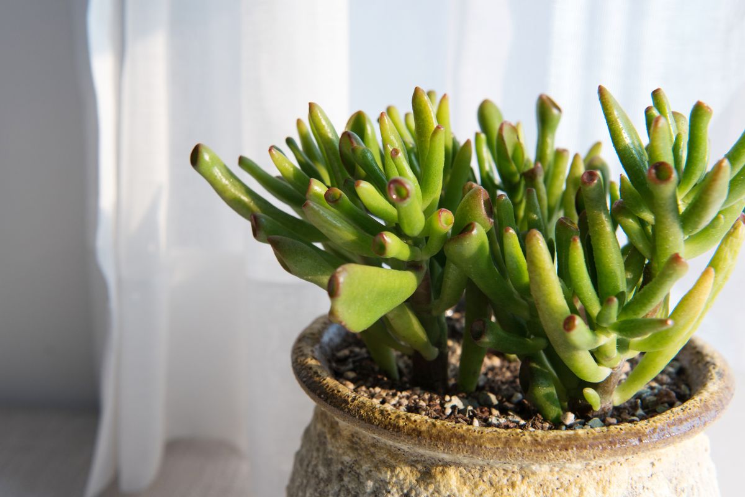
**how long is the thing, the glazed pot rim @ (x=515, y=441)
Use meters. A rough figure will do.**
0.12 meters

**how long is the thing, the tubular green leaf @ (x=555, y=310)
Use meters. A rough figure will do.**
0.04 meters

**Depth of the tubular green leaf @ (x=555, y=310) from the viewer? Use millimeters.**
297 millimeters

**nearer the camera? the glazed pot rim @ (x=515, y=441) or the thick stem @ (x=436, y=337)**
The glazed pot rim

